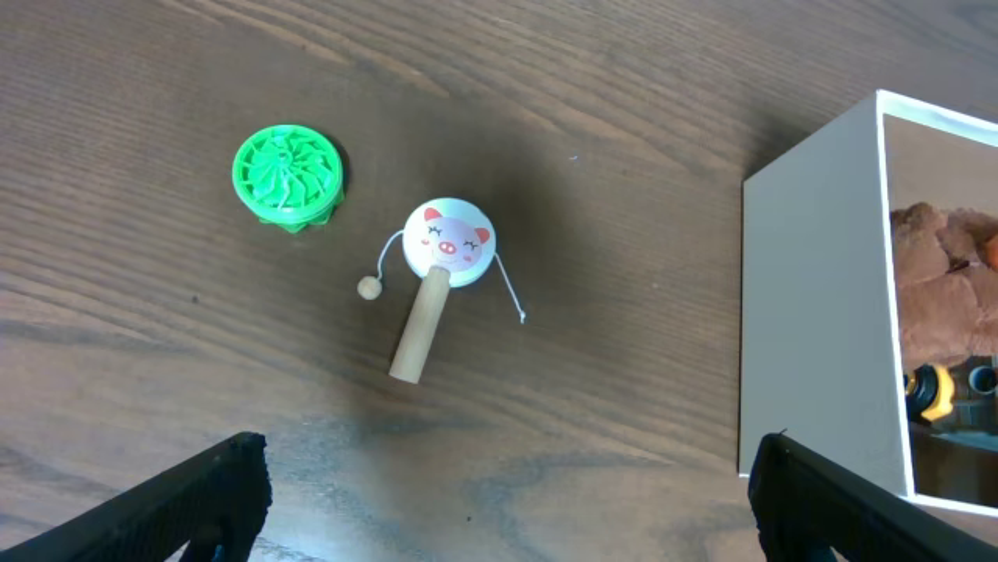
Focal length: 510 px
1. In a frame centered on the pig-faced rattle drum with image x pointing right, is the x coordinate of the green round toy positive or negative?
negative
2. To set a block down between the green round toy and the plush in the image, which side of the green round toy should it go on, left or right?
right
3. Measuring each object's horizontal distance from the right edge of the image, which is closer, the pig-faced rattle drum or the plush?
the plush
